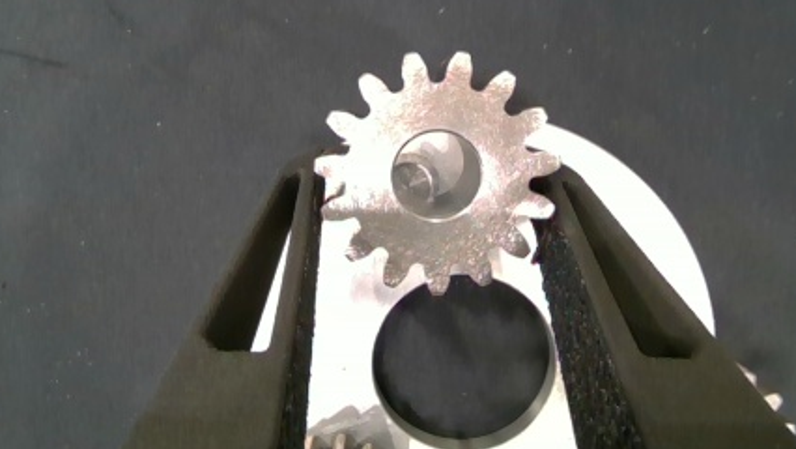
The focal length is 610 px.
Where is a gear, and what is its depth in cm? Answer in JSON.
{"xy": [436, 199], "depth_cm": 10.7}
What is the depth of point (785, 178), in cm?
17.1
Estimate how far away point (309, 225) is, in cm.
9.9
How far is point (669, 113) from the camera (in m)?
0.17
